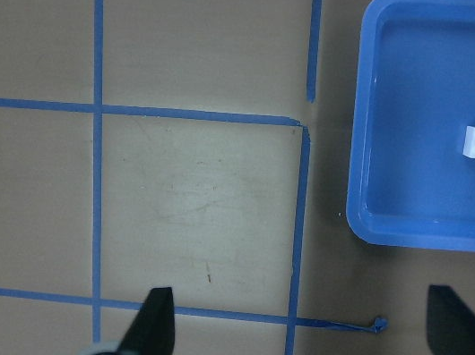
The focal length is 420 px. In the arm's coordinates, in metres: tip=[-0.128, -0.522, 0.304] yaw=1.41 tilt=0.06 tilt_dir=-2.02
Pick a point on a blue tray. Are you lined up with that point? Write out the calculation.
Blue tray: pixel (453, 60)
Where the gripper would land: (299, 165)
Offset right in the image ~ 0.166 m
Offset up in the image ~ 0.113 m
Image right, in the arm's axes = (cos(yaw), sin(yaw)) = (cos(1.41), sin(1.41)) = (0.160, 0.987)
Image up, in the arm's axes = (-sin(yaw), cos(yaw)) = (-0.987, 0.160)
Move = offset right * image right + offset up * image up = 0.166 * (0.160, 0.987) + 0.113 * (-0.987, 0.160) = (-0.085, 0.182) m
Goal = tip + move = (-0.128, -0.522) + (-0.085, 0.182) = (-0.213, -0.340) m
Distance to move = sqrt((-0.085)**2 + 0.182**2) = 0.201 m
Lined up (within 0.02 m)? 0.201 >= 0.02, so no
